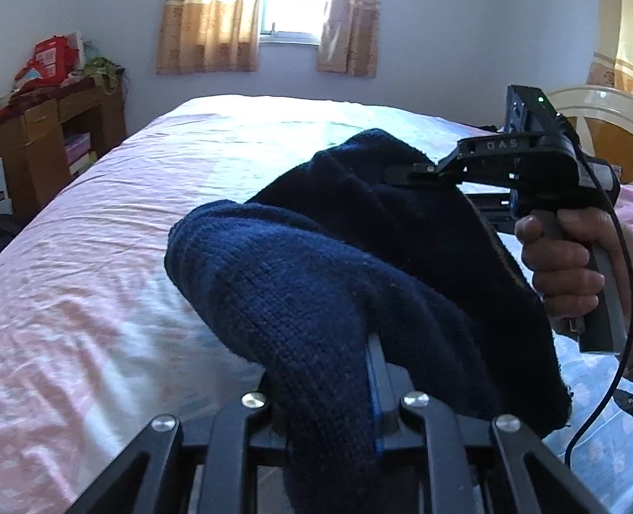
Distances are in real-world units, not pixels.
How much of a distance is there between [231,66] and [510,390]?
2.17 m

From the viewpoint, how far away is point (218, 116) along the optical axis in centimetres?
84.2

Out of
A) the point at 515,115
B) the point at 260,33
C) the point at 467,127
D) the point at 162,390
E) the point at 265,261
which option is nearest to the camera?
the point at 265,261

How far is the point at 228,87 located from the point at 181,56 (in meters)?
0.43

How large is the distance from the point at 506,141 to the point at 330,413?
16.6 centimetres

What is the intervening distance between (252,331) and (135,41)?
2.49 metres

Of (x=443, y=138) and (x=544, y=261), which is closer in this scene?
(x=544, y=261)

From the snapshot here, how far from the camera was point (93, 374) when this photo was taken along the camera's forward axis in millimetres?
188

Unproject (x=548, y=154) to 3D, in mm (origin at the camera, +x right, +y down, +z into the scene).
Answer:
(128, -59, 125)

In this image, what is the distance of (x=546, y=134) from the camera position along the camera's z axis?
0.13 meters

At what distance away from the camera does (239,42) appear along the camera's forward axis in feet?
5.28

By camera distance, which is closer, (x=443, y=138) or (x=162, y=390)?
(x=162, y=390)

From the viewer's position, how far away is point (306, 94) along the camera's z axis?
6.248 feet

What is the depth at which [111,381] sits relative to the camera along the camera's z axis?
0.19 m

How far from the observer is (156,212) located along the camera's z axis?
0.39 meters

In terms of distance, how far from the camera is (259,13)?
59.73 inches

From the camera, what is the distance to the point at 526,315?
14.0 cm

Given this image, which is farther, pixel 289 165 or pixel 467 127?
pixel 467 127

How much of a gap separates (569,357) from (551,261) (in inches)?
7.76

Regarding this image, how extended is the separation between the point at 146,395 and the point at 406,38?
7.635ft

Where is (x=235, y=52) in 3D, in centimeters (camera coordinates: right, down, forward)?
(-55.8, -135.7, 163.6)

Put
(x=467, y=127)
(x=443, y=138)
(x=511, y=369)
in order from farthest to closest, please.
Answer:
(x=467, y=127) > (x=443, y=138) > (x=511, y=369)

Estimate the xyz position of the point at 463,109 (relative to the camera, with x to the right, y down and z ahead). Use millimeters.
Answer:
(1127, -1170, 1966)
